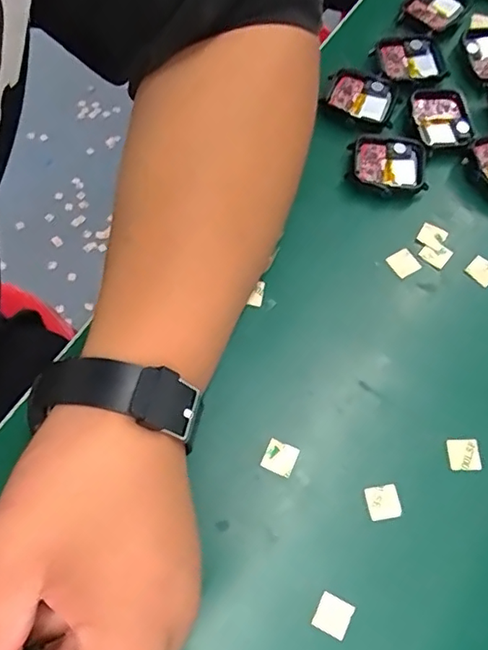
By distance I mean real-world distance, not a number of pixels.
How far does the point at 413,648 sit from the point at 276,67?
276 millimetres

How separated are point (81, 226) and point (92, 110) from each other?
0.295 metres

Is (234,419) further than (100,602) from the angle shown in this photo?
Yes

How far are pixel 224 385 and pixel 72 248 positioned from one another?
93.7 cm

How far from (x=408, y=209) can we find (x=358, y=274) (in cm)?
5.8

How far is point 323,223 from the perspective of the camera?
1.060 feet

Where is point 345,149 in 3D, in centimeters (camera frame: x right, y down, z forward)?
(6.3, -10.8, 34.2)

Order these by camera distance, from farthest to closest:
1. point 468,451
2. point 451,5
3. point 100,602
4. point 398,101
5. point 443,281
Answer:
point 451,5 > point 398,101 > point 443,281 > point 468,451 > point 100,602

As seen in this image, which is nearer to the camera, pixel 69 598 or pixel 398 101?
pixel 69 598

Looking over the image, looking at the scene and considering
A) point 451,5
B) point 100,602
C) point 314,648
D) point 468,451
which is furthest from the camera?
point 451,5

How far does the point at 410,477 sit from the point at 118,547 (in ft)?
0.508

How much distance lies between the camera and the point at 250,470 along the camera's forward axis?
265 millimetres

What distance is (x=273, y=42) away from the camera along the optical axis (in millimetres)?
265

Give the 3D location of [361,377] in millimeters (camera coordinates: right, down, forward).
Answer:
(62, 28, 287)

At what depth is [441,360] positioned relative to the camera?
11.49 inches

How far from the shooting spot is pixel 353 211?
32.9cm

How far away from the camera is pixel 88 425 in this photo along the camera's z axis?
7.75 inches

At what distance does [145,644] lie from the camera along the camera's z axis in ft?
0.546

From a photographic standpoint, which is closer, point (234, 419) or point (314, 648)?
point (314, 648)

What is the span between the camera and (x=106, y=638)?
0.163 metres

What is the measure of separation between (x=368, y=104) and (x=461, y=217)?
9.5 cm

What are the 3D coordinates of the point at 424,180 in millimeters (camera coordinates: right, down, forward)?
(109, -87, 334)

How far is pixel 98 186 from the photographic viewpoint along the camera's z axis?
1.185 m
